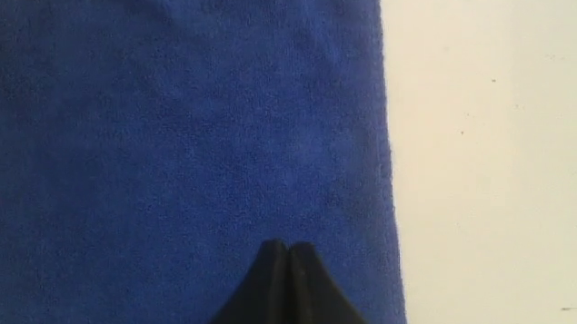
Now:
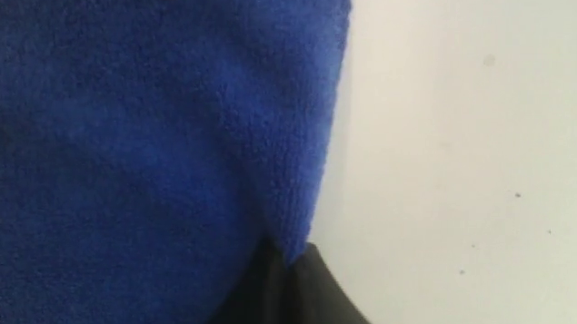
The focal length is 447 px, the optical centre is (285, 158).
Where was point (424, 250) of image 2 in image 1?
[433, 118]
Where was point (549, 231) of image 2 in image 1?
[511, 107]
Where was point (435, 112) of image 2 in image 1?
[437, 29]
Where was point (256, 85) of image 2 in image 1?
[332, 8]
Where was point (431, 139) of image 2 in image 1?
[434, 46]
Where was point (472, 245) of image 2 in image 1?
[463, 115]
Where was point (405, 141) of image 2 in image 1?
[419, 47]
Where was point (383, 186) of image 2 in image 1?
[406, 76]
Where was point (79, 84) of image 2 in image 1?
[233, 7]
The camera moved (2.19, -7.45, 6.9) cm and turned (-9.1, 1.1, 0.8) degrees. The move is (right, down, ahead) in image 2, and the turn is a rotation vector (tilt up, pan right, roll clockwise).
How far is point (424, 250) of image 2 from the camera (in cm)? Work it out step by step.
In image 1: (433, 118)
Lens distortion: small
Corrected for the turn = (433, 118) rotated by (9.1, -1.1, -0.8) degrees = (426, 43)
Disparity in y = 43 - 250 = -207 px
Pixels from centre = 43 - 158 = -115 px
Depth = (focal length * move down - pixels from centre * move ahead) / disparity = (447 * (-7.45) - (-115) * 6.9) / (-207) = (-3330.15 - (-793.5)) / (-207) = -2536.65 / (-207) = 12.3 cm
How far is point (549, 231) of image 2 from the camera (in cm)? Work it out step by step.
In image 1: (511, 107)
Lens distortion: small
Corrected for the turn = (511, 107) rotated by (9.1, -1.1, -0.8) degrees = (506, 31)
Disparity in y = 31 - 231 = -200 px
Pixels from centre = 31 - 158 = -127 px
Depth = (focal length * move down - pixels from centre * move ahead) / disparity = (447 * (-7.45) - (-127) * 6.9) / (-200) = (-3330.15 - (-876.3)) / (-200) = -2453.85 / (-200) = 12.3 cm
